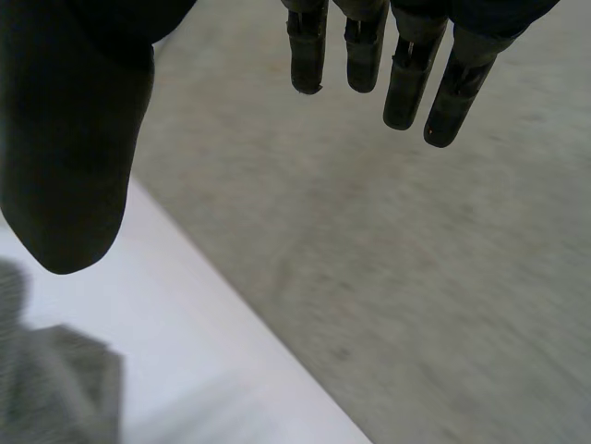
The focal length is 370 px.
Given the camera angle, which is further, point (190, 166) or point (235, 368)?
point (190, 166)

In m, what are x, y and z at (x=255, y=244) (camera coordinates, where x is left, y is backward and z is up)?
(0.075, -0.738, -0.052)

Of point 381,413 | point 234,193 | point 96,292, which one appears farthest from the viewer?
point 234,193

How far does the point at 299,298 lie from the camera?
0.693 m

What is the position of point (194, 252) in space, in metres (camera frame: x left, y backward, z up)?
(0.205, -0.764, -0.071)

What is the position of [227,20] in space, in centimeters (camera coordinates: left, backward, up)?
(14.4, -80.3, 44.0)

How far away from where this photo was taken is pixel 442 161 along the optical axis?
1.994 feet

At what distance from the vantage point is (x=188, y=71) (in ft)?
2.746

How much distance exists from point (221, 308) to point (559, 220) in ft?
1.843

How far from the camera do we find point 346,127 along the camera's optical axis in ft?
2.224

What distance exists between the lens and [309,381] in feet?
2.129

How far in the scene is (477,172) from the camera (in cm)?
58.6

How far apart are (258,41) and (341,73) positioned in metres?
0.209

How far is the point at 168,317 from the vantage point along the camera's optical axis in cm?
53.9

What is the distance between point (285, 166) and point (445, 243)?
326mm

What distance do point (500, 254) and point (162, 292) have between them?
0.536 meters

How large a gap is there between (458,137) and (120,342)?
58.6cm

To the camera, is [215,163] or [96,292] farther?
[215,163]

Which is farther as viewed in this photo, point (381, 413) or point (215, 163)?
point (215, 163)

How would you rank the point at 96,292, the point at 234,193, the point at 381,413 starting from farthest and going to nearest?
the point at 234,193
the point at 381,413
the point at 96,292

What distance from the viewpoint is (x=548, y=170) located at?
54.8cm

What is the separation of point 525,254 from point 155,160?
2.527 ft

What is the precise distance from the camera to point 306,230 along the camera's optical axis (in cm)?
69.7
